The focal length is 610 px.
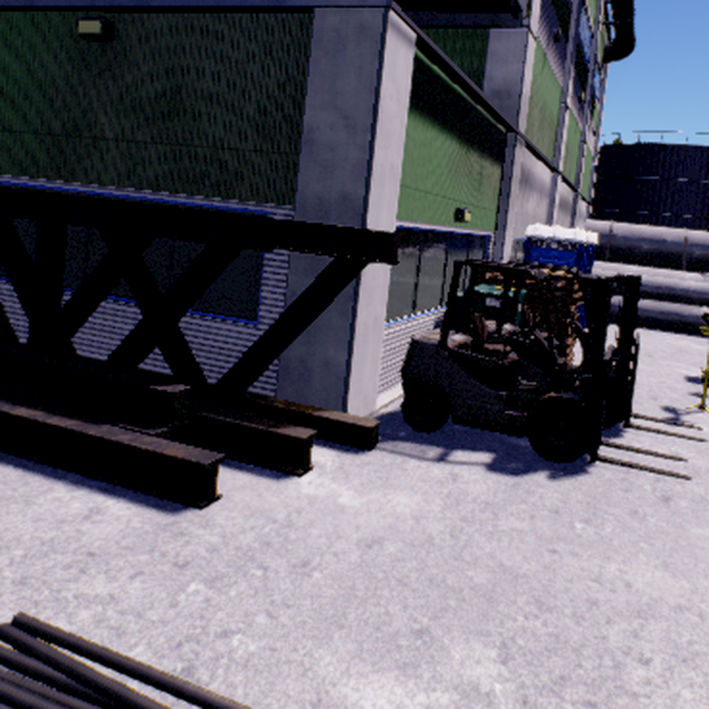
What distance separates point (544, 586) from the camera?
4768 millimetres

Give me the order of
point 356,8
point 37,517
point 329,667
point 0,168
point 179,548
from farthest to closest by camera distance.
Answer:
point 0,168 → point 356,8 → point 37,517 → point 179,548 → point 329,667

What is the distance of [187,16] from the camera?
803 centimetres

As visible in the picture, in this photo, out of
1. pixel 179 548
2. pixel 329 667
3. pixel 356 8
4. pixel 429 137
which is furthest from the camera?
pixel 429 137

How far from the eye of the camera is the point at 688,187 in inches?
1887

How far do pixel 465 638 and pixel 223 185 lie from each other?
6177mm

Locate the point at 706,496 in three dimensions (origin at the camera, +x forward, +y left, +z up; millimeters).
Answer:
(6522, -3856, -1534)

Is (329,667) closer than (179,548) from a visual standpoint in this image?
Yes

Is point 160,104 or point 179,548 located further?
point 160,104

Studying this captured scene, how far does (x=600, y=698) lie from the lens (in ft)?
12.2

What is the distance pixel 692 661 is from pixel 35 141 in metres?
10.1

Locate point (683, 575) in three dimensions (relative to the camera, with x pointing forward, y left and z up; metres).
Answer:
(4.99, -2.69, -1.77)

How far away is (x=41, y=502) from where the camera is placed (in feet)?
18.7

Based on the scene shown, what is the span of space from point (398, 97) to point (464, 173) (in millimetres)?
4093

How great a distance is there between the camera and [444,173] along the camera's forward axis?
10.1 meters

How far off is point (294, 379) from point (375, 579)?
3488 millimetres

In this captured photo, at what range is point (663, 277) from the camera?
2160 cm

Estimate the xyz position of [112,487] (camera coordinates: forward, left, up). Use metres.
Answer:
(6.03, 2.05, -1.09)

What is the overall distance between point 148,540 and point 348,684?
82.4 inches

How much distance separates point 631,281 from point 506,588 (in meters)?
5.26

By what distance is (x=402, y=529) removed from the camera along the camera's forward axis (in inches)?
218

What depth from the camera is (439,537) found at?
17.8ft

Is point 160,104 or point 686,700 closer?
point 686,700
